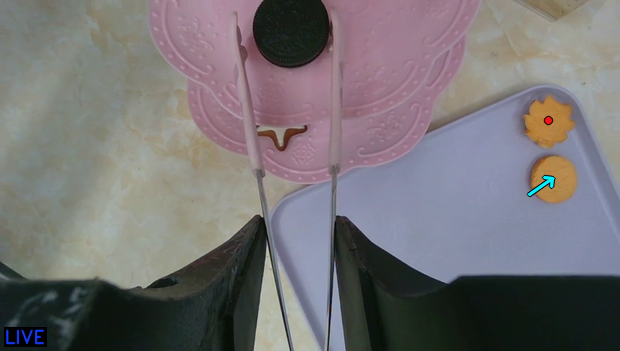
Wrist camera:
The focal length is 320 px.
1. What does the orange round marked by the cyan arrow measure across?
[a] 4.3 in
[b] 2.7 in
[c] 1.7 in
c
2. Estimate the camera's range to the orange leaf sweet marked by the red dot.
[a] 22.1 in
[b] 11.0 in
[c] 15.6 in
b
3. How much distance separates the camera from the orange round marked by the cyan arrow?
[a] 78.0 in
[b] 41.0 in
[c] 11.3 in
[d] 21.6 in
c
